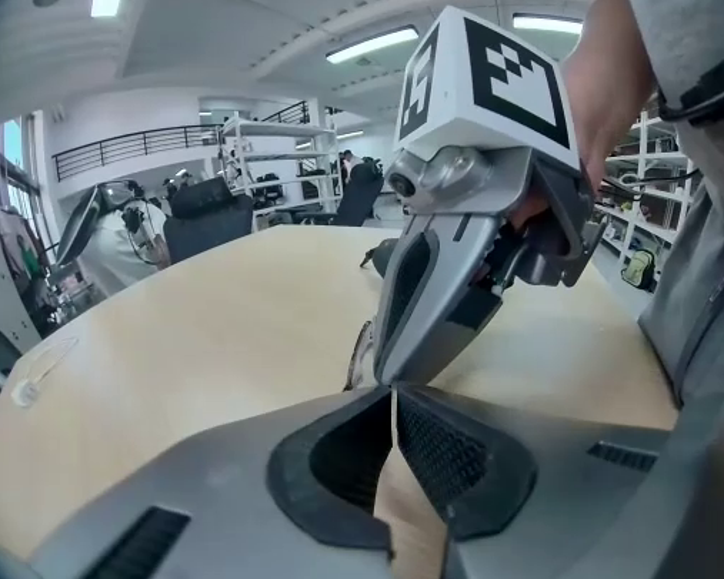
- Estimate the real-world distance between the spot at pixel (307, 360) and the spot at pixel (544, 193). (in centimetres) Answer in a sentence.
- The real-world distance between the spot at pixel (307, 360) and the spot at pixel (544, 193) is approximately 22.3 centimetres.
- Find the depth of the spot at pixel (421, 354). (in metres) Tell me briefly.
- The spot at pixel (421, 354) sits 0.113 metres from the camera.
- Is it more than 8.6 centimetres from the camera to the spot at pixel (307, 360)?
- yes
